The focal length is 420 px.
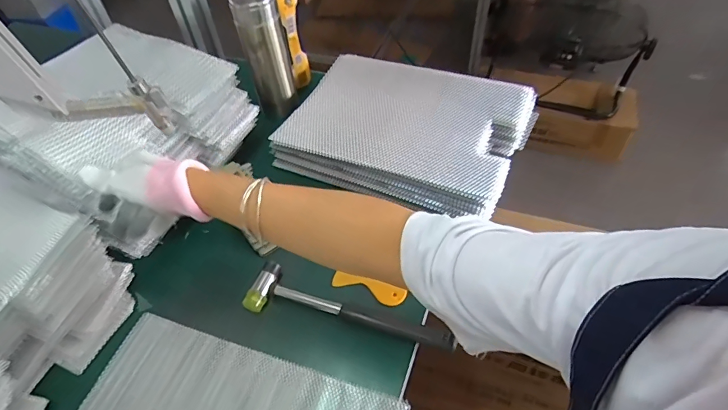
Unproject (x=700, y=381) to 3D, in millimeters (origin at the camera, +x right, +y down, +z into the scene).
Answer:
(143, 75, 183)

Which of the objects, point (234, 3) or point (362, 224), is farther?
point (234, 3)

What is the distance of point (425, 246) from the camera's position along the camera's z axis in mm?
332

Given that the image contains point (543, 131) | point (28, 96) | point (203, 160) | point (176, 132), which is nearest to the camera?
point (28, 96)

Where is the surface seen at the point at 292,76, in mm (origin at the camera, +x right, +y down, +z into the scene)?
(-124, -222, 730)

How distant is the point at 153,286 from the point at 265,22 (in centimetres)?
40.6

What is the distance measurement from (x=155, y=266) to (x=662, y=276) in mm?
546

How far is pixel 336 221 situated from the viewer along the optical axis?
0.37 m

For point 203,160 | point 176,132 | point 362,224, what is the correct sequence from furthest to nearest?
point 203,160 > point 176,132 > point 362,224

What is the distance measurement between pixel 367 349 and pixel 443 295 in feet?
0.70

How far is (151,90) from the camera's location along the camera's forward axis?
0.28 metres

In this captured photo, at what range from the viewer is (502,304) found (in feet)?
0.92

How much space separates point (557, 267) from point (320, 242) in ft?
0.66

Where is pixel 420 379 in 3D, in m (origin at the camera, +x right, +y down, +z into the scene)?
(0.120, 0.371, 0.901)

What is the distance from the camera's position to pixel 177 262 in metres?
0.55

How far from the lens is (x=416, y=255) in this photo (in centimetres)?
33.7

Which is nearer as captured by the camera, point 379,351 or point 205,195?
point 205,195

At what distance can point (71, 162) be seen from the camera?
1.626ft

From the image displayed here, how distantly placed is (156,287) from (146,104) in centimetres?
31.9

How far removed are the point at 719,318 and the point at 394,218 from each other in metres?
0.23

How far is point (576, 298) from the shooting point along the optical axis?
23.9 cm

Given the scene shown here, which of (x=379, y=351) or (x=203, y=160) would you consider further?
(x=203, y=160)

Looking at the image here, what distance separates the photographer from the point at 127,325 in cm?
50.2
